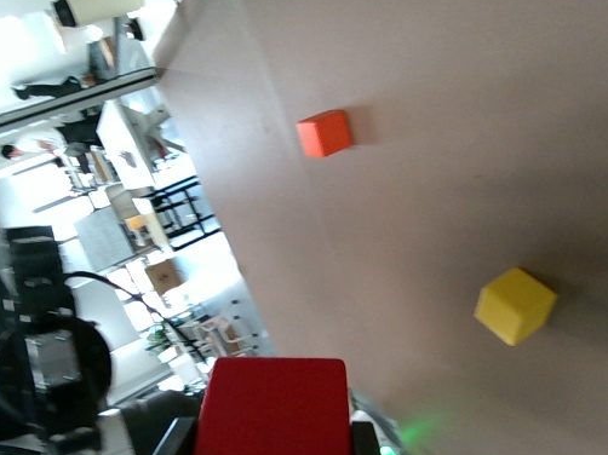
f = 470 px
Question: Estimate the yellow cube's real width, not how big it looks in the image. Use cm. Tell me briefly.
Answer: About 7.0 cm across.

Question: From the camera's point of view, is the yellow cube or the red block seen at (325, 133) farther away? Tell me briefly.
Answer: The red block, I'd say.

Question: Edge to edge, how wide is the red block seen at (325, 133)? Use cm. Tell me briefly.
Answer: About 6.7 cm, judging by the image.

